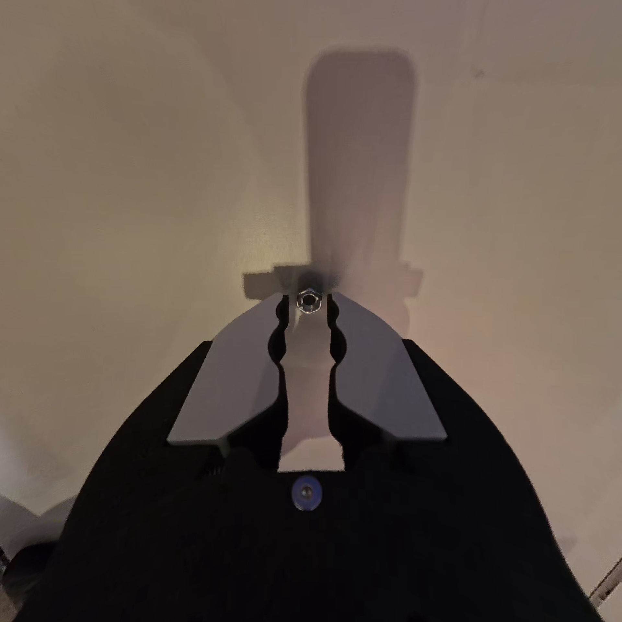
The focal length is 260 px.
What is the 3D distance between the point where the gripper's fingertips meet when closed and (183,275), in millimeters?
71

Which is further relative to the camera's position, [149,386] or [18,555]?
[18,555]

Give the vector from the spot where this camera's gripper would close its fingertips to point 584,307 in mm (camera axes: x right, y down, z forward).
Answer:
(164, 5, 10)

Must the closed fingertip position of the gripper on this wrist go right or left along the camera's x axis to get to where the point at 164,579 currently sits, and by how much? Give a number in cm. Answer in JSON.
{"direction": "left", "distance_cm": 2.1}

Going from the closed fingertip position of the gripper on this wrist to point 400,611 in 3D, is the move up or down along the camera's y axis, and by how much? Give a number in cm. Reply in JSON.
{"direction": "down", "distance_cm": 5.0}

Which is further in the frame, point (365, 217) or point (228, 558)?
point (365, 217)

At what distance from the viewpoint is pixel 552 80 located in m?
0.115

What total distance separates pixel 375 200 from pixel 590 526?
34.6 centimetres

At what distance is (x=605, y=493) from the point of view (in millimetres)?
218

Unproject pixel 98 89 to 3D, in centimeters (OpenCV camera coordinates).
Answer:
(-9.2, -9.6, 11.4)

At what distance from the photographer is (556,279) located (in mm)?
148

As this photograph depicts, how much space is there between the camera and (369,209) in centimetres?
13.4

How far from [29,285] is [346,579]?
7.95 inches

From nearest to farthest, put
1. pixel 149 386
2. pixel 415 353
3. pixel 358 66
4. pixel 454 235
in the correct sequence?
pixel 415 353 → pixel 358 66 → pixel 454 235 → pixel 149 386

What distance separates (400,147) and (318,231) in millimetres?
54

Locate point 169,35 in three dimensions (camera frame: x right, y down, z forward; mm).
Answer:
(-58, -113, 107)

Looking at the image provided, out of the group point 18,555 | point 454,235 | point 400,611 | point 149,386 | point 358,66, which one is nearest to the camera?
point 400,611

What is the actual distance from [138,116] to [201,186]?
3.7cm

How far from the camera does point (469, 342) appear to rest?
163mm

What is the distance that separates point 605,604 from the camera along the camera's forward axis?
28.8 centimetres

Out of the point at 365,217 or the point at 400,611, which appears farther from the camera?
the point at 365,217

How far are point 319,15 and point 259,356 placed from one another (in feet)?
0.453

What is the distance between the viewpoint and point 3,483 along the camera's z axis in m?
0.204

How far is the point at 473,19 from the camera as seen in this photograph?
10.7 cm

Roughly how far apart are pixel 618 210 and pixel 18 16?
285mm

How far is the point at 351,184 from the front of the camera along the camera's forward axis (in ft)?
0.424

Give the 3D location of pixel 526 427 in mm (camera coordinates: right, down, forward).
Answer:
(157, 84, 190)
